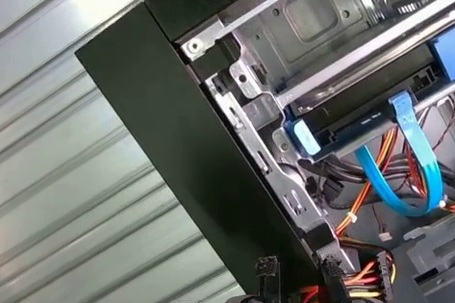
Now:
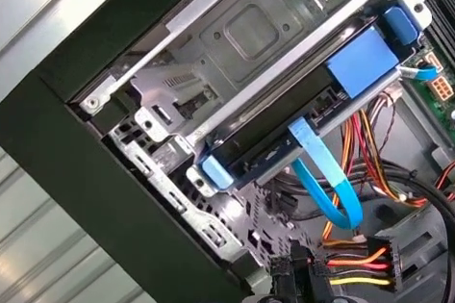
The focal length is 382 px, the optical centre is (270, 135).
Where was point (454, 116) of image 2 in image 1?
out of view
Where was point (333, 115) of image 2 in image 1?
[424, 97]
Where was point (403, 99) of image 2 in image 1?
[450, 102]
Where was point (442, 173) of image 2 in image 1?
out of view
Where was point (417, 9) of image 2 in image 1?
out of view
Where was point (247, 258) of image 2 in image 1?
[324, 229]
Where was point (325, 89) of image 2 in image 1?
[424, 69]
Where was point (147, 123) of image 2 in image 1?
[241, 77]
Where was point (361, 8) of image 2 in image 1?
out of view
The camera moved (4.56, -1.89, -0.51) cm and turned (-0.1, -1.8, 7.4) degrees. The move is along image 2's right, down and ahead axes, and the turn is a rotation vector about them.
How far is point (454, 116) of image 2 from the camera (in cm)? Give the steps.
Same point in image 1: out of view, so can't triangulate
Depth by eye: about 30.8 cm
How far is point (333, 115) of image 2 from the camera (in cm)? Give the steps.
Same point in image 1: (424, 97)
Lens distortion: small
With the camera's turn undone = (424, 97) rotated by (0.1, 1.8, -7.4) degrees = (432, 75)
Parallax in x = 432 - 333 = 99 px
Pixels from centre = 432 - 270 = 162 px
Depth = (focal length * move right - pixels from centre * move ahead) / parallax = (382 * 4.56 - 162 * (-0.51)) / 99 = (1741.92 - (-82.62)) / 99 = 1824.54 / 99 = 18.4 cm
